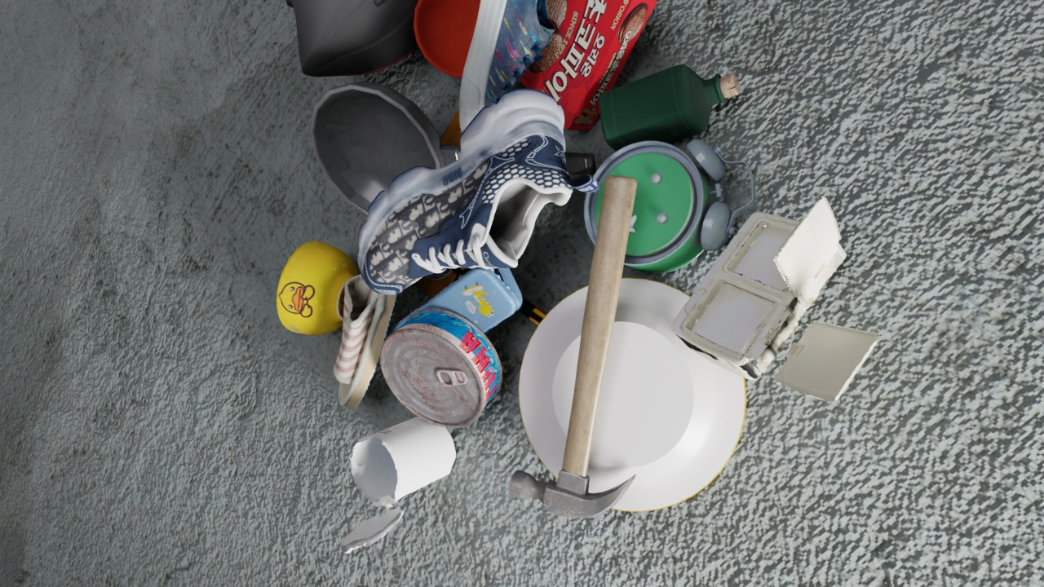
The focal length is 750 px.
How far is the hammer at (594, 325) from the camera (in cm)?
71.4
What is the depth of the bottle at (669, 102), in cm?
74.7
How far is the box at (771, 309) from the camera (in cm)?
62.1
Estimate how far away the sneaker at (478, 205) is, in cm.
72.3
